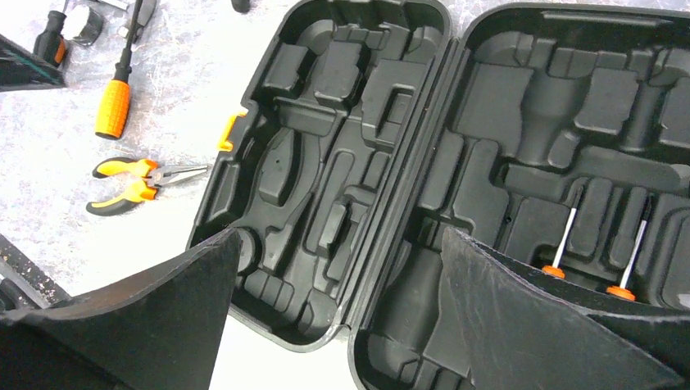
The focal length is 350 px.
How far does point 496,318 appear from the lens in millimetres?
97

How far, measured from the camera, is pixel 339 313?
213 mm

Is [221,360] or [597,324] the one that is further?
[221,360]

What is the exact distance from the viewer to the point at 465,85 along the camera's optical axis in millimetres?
230

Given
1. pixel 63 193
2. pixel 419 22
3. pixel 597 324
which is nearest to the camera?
pixel 597 324

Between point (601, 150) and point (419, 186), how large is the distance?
10.3 centimetres

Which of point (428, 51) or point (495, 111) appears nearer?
point (495, 111)

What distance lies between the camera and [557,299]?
74 millimetres

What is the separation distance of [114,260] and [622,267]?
0.409 meters

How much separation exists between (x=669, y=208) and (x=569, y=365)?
0.157 meters

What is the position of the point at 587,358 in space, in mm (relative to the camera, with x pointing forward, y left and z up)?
(61, -42, -28)

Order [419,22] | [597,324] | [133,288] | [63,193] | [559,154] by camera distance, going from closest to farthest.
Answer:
[597,324], [133,288], [559,154], [419,22], [63,193]

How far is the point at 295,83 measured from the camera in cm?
27.8

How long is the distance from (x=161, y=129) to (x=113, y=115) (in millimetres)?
61

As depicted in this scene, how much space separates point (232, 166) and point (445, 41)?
0.180 meters

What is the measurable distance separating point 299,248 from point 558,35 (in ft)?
0.724

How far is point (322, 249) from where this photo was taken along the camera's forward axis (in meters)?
0.236

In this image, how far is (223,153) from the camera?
0.917 feet

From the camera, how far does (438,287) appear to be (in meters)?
0.213

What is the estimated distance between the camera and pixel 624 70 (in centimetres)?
19.2

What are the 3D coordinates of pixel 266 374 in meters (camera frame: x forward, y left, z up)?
(0.258, 0.057, -0.132)

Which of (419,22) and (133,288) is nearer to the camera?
(133,288)

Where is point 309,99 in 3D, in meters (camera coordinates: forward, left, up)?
(0.283, 0.029, 0.076)
